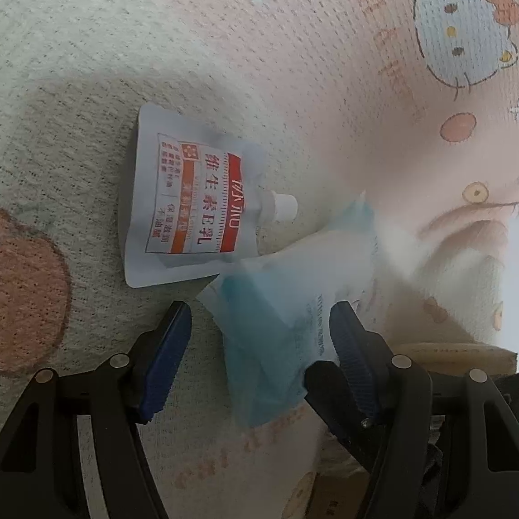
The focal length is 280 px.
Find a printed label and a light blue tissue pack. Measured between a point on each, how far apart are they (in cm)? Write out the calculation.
Printed label: pixel (198, 198), depth: about 10.9 cm
Light blue tissue pack: pixel (271, 304), depth: about 11.2 cm
Difference across the image: about 5.2 cm
Depth difference = 11.2 - 10.9 = 0.3 cm
Straight-line distance = sqrt(difference across the image^2 + depth difference^2) = sqrt(5.2^2 + 0.3^2) = 5.2 cm
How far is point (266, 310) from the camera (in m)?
0.112
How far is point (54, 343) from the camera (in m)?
0.070
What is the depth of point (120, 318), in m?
0.092
